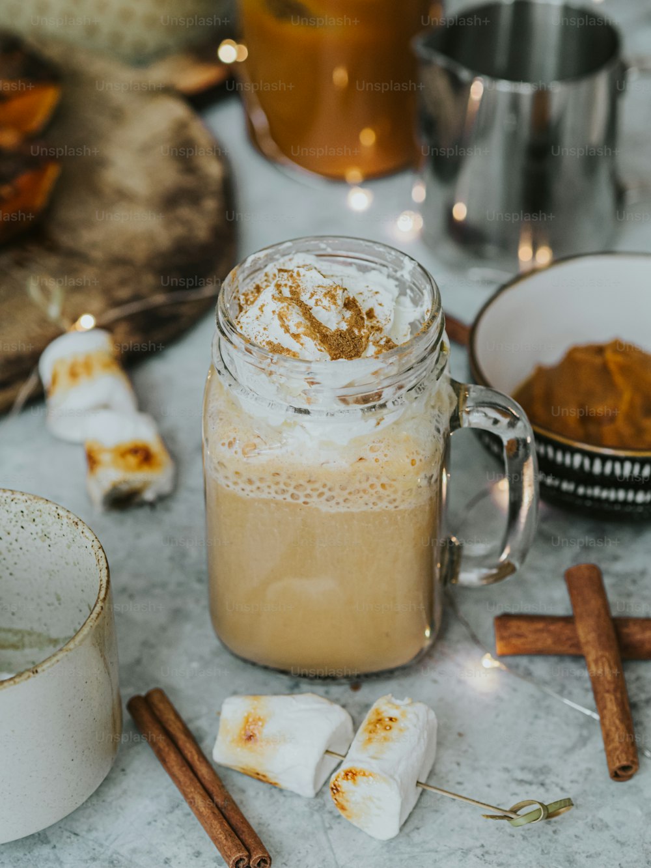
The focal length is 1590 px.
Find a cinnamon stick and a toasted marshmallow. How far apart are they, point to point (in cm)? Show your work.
Cinnamon stick: at (603, 667), depth ≈ 51.8 cm
Toasted marshmallow: at (284, 739), depth ≈ 48.7 cm
Offset in the image plane ≈ 10.5 cm
Depth offset = 51.8 − 48.7 = 3.1 cm
Distance = √(offset in the image plane² + depth offset²) = √(10.5² + 3.1²) = 10.9 cm
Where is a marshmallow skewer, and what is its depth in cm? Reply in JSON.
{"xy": [501, 812], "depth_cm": 49.1}
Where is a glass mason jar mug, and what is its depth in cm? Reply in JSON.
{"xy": [342, 484], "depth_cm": 47.6}
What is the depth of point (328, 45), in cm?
72.0
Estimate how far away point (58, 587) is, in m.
0.505
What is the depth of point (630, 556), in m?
0.581
